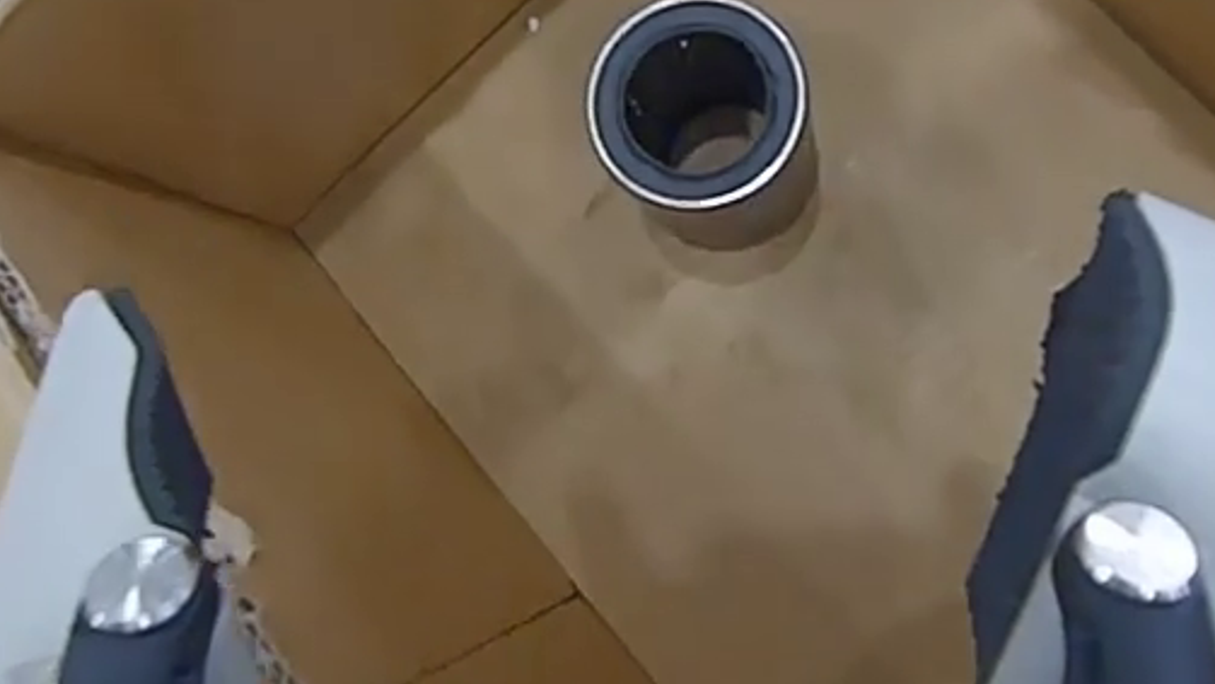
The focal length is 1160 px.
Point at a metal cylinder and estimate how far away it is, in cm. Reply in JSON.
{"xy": [694, 102], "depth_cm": 29.6}
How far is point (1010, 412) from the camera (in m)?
0.306
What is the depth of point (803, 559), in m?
0.313
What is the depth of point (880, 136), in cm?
32.4
